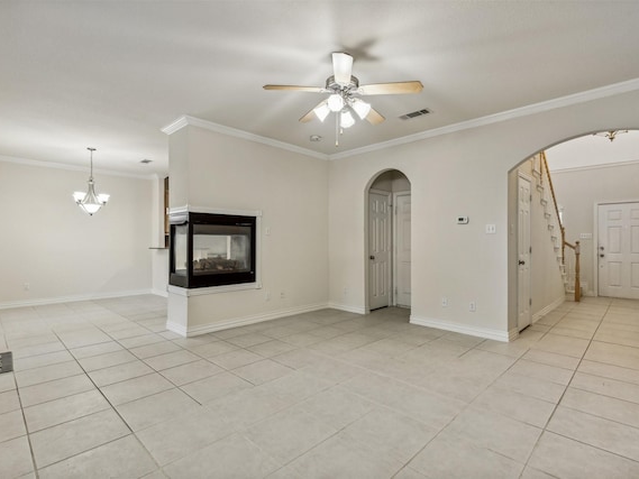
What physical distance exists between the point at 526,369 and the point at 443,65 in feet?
9.55

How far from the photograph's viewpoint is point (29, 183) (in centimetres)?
626

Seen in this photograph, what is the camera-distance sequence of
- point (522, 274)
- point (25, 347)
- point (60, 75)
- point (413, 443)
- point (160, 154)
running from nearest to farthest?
point (413, 443), point (60, 75), point (25, 347), point (522, 274), point (160, 154)

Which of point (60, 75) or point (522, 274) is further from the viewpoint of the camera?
point (522, 274)

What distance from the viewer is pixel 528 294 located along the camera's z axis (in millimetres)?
4830

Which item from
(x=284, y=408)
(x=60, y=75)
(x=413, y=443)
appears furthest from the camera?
(x=60, y=75)

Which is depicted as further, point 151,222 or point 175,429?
point 151,222

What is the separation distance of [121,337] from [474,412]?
13.4 feet

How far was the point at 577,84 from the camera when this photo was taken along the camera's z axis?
3309 mm

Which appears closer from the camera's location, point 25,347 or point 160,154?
point 25,347

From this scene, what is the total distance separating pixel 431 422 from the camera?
230 centimetres

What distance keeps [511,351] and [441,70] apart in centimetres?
302

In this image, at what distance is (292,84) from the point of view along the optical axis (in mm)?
3375

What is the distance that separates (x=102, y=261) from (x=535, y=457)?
7.84m

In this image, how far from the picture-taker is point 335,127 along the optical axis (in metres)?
4.58

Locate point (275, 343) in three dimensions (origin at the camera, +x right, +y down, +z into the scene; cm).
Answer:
(-52, 123, 399)

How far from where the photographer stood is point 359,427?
7.32ft

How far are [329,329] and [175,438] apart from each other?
2.74m

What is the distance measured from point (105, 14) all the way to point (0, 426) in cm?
285

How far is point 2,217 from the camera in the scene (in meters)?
5.97

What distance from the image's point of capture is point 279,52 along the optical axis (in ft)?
9.01

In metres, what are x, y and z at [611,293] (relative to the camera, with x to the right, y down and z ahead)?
(6.21, 1.15, 7.26)

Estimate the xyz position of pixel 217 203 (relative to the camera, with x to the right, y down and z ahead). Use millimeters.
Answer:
(-1391, -488, 4590)
